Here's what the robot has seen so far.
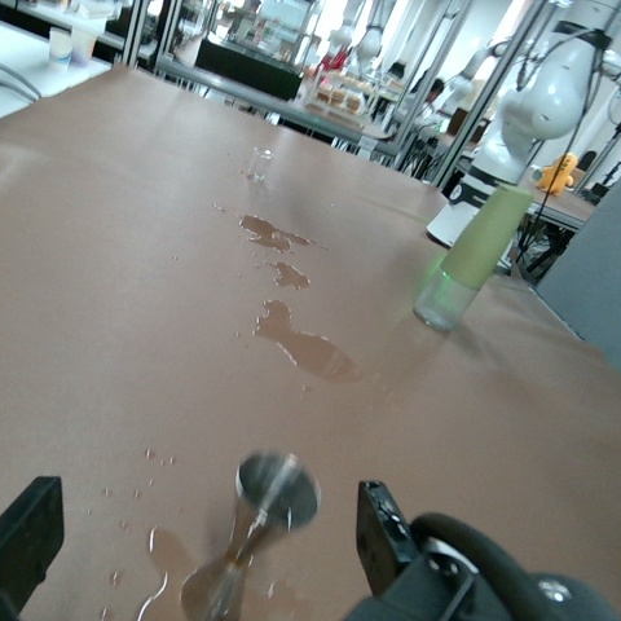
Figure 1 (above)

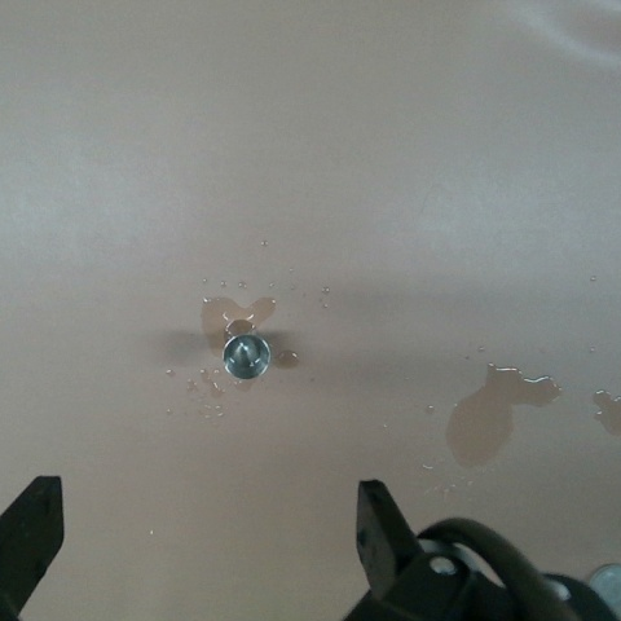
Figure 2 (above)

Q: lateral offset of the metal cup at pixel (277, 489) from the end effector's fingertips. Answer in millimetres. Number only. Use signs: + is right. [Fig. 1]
+29
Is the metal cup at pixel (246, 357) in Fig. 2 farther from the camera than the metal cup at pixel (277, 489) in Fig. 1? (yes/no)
Yes
